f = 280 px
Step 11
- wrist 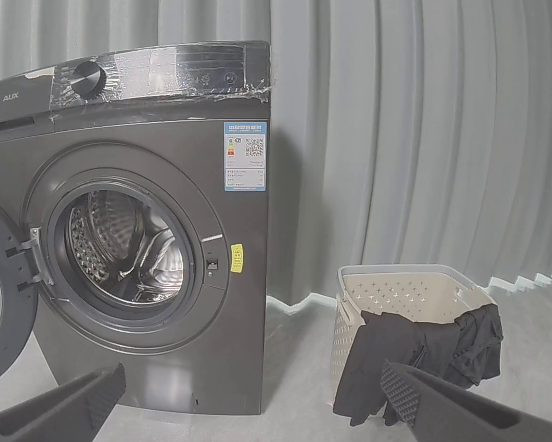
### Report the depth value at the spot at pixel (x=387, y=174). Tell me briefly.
It's about 1070 mm away.

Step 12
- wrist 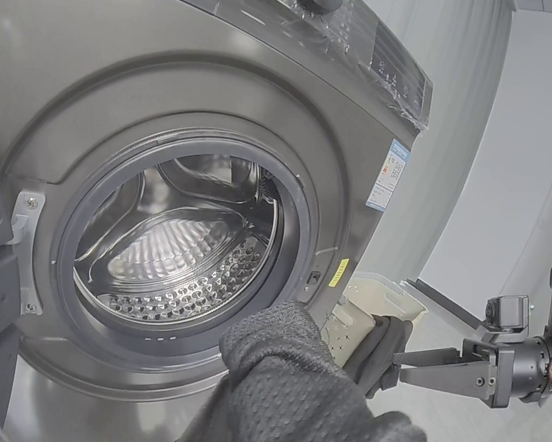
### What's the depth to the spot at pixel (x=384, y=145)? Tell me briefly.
Roughly 394 mm.

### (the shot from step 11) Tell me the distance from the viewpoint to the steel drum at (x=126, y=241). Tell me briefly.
Roughly 783 mm from the viewpoint.

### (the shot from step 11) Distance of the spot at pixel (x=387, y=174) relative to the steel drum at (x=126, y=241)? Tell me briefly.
Roughly 992 mm.

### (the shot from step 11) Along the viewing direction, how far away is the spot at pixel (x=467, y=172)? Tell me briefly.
Roughly 1098 mm from the viewpoint.

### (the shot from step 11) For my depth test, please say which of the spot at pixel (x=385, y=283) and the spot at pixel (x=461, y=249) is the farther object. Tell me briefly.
The spot at pixel (x=461, y=249), I'd say.

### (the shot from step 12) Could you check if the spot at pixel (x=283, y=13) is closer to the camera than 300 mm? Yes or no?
Yes

